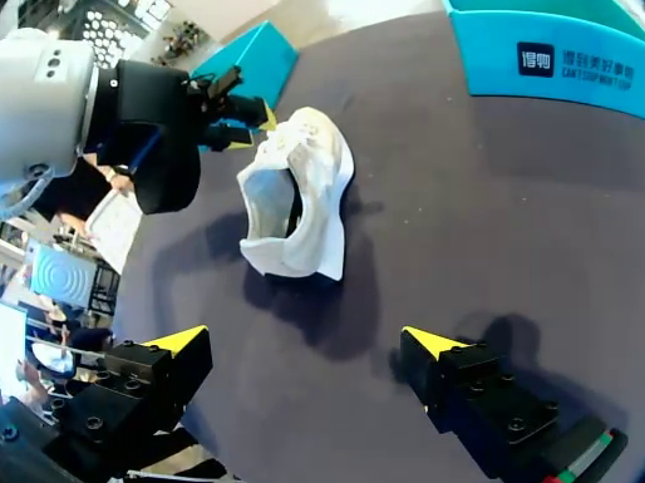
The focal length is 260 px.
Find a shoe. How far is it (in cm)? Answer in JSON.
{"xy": [304, 159], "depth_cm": 29.7}
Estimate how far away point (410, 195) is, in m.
0.30
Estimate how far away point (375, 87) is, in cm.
40.2
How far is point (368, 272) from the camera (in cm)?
30.3
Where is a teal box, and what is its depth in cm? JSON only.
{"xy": [265, 55], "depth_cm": 51.4}
